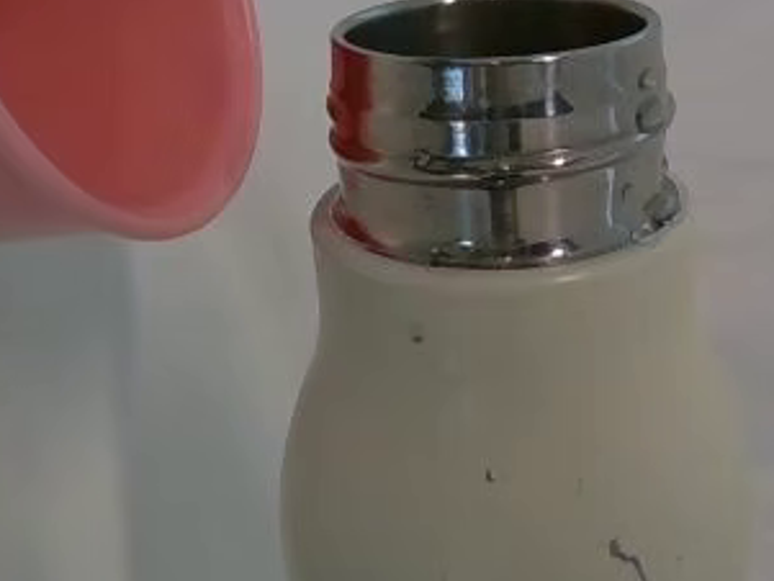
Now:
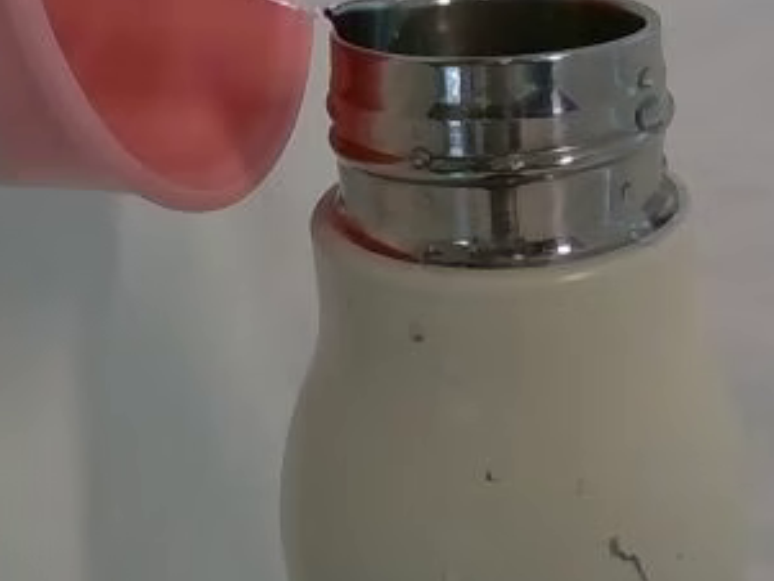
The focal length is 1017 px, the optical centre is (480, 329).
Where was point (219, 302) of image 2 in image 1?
[240, 336]
